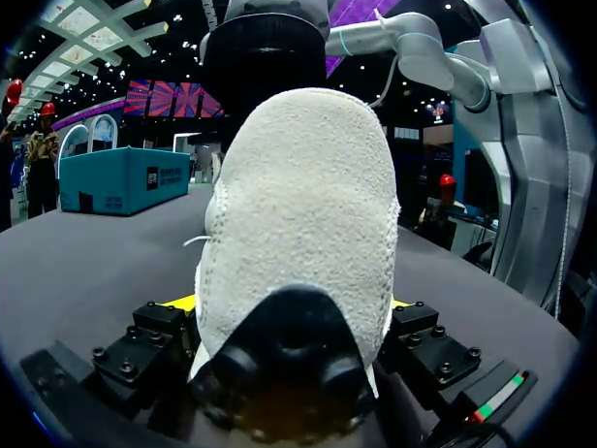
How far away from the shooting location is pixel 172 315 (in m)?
0.062

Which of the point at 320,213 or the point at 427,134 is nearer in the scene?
the point at 320,213

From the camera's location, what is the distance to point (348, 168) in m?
0.062

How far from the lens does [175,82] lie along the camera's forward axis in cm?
383.7

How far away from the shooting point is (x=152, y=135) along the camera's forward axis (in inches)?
160.02

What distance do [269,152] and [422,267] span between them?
0.258m

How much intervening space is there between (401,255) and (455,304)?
12.9 centimetres

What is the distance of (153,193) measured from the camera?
41.2cm

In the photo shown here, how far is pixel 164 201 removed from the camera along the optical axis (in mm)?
479

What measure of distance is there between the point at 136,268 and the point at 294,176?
20.2 cm

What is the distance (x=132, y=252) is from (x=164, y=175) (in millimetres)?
358

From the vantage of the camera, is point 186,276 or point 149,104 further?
point 149,104

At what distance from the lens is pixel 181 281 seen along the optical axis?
15.8 centimetres

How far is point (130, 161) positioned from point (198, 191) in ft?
1.333

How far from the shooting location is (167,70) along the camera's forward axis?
138.31 inches

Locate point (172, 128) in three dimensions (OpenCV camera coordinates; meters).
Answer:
(-3.345, -2.528, 4.258)

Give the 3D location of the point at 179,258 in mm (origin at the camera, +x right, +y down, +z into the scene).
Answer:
(-132, 39, 200)

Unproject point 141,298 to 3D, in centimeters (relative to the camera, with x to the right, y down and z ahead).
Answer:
(-12.5, 6.0, 12.0)

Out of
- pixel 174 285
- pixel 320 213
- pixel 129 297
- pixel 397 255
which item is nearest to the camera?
pixel 320 213

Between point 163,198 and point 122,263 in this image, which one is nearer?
point 122,263

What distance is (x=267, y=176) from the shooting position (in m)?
0.059

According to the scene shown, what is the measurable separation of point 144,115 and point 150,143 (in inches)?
33.33

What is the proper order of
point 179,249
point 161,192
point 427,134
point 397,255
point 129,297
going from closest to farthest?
point 129,297, point 179,249, point 397,255, point 161,192, point 427,134
